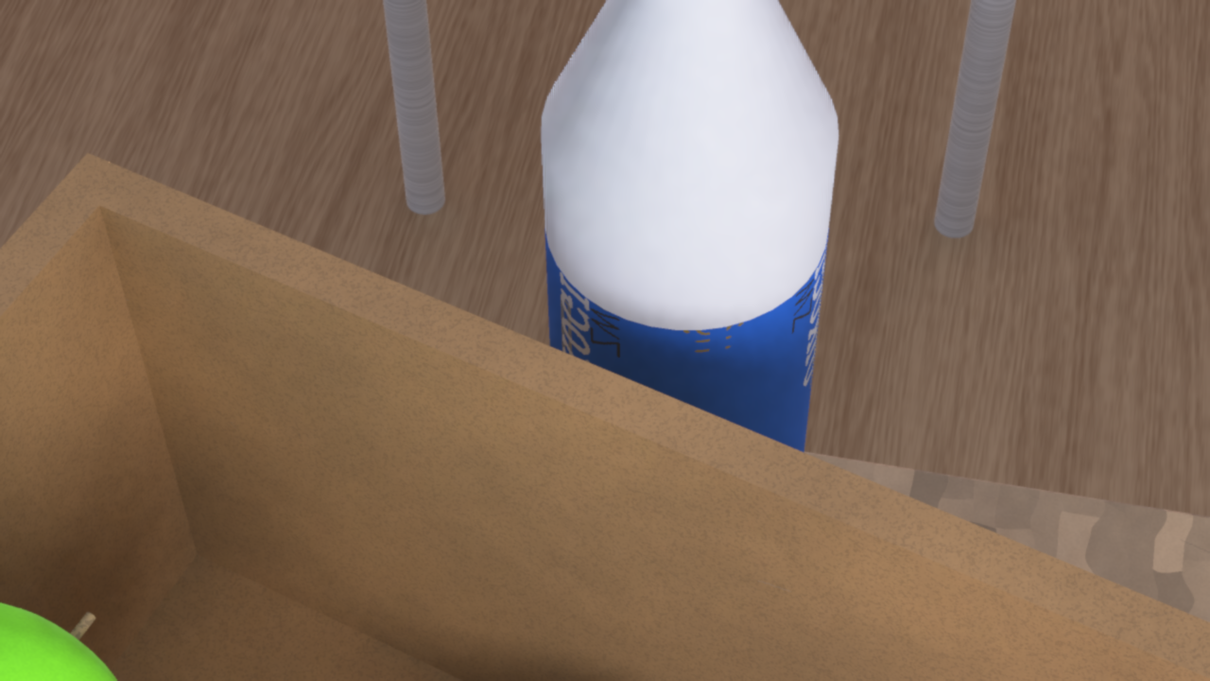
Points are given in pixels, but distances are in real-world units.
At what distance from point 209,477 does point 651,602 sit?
0.15m

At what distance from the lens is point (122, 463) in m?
0.64

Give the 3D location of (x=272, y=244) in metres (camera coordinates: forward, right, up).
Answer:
(0.564, -0.084, 0.024)

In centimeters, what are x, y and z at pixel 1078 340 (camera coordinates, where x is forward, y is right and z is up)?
(152.2, 32.4, 0.0)

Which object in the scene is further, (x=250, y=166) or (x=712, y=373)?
(x=250, y=166)

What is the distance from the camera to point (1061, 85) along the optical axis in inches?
65.79

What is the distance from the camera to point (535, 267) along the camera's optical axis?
156.5 cm

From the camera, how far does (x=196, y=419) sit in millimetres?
635

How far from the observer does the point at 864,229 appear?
1.58 meters

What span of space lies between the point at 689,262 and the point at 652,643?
4.43 inches

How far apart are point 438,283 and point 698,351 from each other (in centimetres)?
98.9

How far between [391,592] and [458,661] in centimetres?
3.2

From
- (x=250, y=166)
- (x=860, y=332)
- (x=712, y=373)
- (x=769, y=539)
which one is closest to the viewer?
(x=769, y=539)

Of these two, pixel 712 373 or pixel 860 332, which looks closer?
pixel 712 373

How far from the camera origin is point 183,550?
0.69 meters

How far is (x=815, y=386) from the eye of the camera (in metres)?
1.50

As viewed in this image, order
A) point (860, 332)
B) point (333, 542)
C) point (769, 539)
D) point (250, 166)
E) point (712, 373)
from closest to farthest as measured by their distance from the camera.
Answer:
point (769, 539), point (712, 373), point (333, 542), point (860, 332), point (250, 166)

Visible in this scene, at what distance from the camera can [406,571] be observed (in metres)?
0.64

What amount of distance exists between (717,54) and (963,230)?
107.7 cm

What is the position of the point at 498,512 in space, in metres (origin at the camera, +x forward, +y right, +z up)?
(0.588, -0.028, -0.045)

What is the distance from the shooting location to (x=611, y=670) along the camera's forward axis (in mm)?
622

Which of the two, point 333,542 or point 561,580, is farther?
point 333,542

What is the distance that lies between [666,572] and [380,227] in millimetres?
1046
